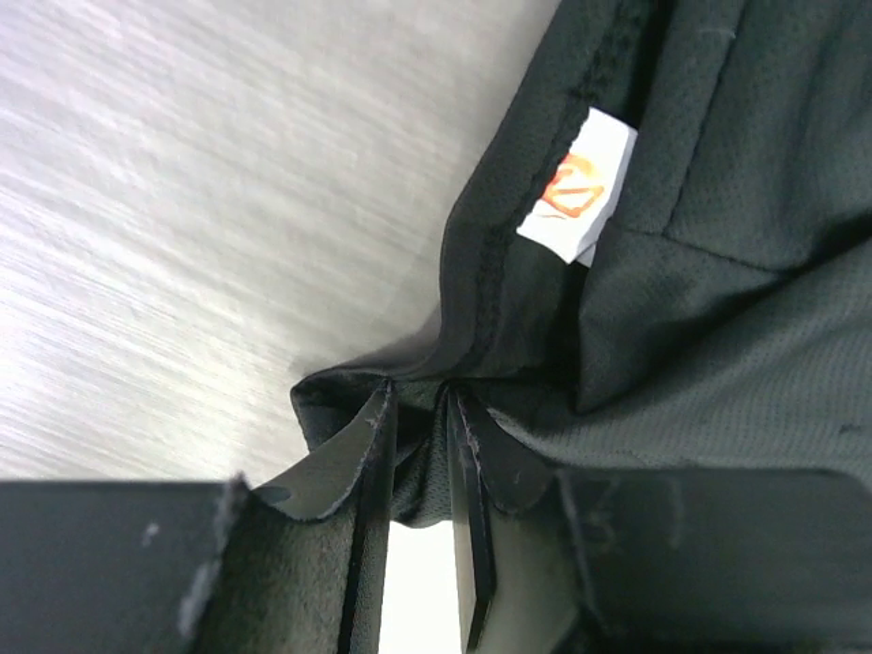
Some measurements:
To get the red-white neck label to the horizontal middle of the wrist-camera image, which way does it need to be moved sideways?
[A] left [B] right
[A] left
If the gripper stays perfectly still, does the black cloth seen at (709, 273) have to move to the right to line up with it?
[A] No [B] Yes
[A] No
